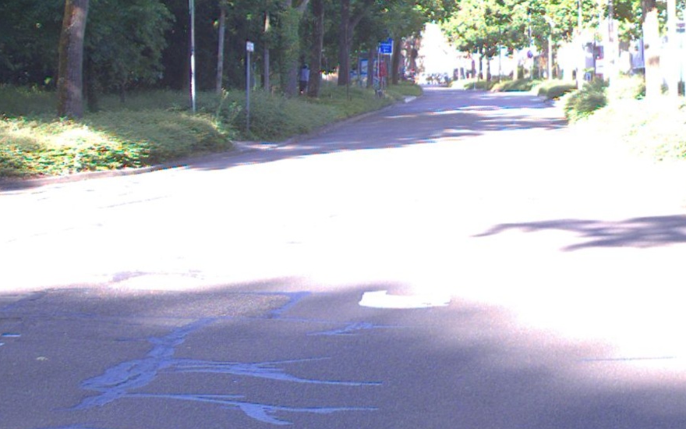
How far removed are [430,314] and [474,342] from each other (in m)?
1.64

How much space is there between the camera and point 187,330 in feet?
49.6

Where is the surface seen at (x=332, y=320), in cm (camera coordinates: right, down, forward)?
(-6, 61, 1573)

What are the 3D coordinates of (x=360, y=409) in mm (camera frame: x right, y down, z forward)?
(77, 837, 11590)

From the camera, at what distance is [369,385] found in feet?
41.3

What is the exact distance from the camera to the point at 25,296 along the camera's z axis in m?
17.1

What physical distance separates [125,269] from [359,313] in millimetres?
3574

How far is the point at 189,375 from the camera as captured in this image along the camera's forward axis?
42.6 ft

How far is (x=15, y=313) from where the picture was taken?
16.0m

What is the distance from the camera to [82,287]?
698 inches

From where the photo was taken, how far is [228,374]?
12950mm

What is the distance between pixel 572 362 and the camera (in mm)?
13443

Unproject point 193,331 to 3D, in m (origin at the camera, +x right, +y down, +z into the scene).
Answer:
(-0.84, 0.65, 15.11)

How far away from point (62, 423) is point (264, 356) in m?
2.74

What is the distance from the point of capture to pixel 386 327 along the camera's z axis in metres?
15.3
